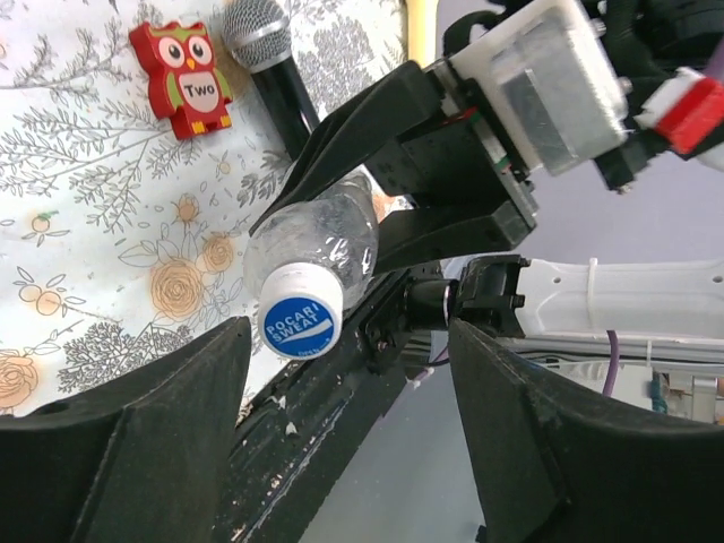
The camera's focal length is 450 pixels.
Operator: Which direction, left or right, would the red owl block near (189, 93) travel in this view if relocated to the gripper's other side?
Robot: right
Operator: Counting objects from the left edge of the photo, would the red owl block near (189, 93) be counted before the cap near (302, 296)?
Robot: yes
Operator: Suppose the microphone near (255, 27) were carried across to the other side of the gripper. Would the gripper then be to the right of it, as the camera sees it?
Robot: no
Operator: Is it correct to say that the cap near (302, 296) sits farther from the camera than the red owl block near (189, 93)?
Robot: no
